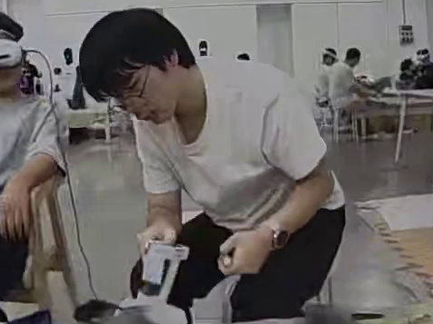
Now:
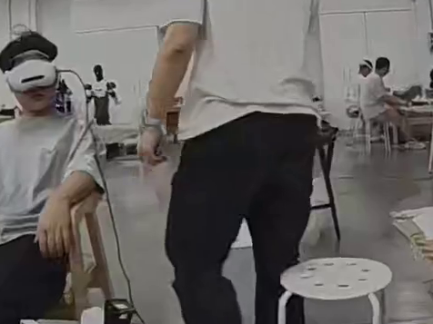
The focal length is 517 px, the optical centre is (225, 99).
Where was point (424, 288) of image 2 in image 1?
[386, 277]
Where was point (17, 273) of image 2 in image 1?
out of view
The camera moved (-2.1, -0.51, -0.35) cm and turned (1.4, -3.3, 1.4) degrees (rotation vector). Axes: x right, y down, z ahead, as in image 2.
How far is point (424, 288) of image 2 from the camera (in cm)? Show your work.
Same point in image 1: (386, 277)
Lens distortion: too large to triangulate
Depth by eye ≈ 218.9 cm
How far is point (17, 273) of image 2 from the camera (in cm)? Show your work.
Same point in image 1: out of view, so can't triangulate
Depth by eye ≈ 120.2 cm
